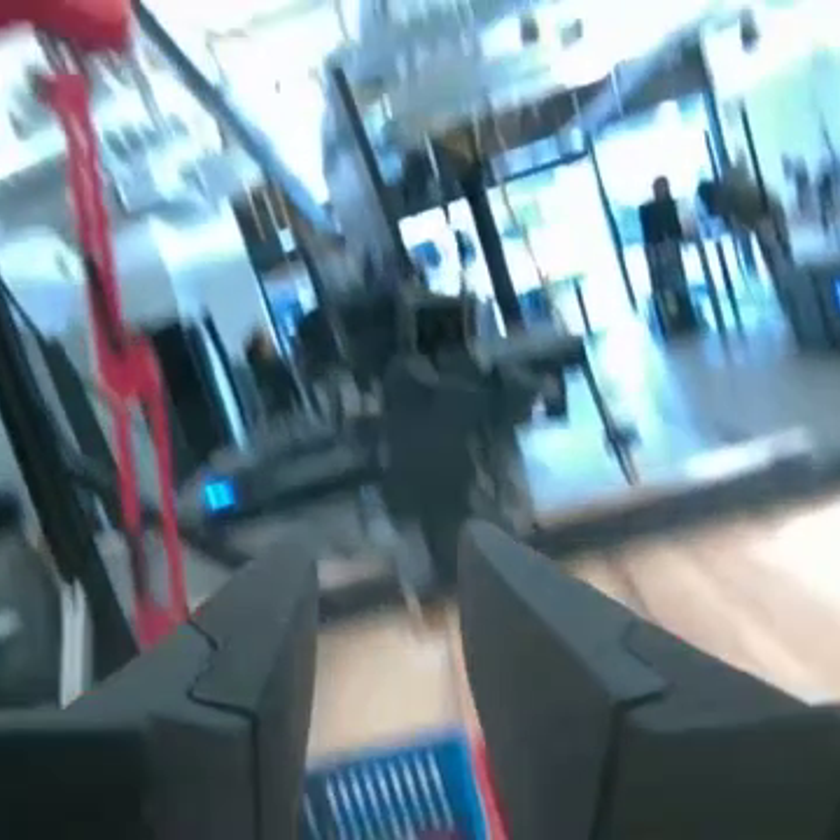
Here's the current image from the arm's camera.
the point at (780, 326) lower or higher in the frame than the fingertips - higher
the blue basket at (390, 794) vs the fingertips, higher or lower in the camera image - lower
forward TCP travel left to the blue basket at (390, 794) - 7.3 inches
